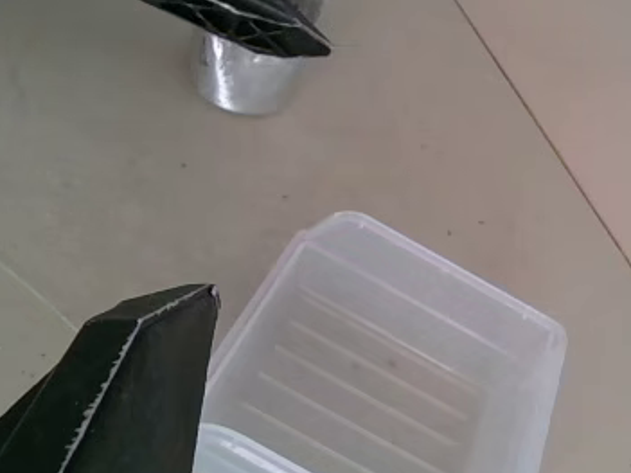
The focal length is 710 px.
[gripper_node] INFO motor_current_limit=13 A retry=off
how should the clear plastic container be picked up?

Pinch one side wall near the rim with light force so the thin plastic doesn't flex.

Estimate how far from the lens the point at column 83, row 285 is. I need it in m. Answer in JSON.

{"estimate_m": 0.268}

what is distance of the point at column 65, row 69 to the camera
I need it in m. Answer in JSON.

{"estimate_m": 0.328}

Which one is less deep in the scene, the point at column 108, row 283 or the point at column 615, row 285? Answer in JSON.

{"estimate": "point at column 108, row 283"}

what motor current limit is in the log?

13 A

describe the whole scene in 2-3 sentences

Two black gripper parts with rough edges reach in from the left and top. Below them is a beige surface with thin dark lines and a few small specks. A translucent, ridged plastic container sits toward the lower right, and a shiny silver object is partly hidden behind the upper gripper part.

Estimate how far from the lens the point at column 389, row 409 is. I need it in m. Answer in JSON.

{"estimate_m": 0.274}

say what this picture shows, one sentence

A wrist-camera view of black gripper fingers above a beige surface with a translucent plastic container and a shiny silver round object.

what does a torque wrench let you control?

How tightly a fastener is turned

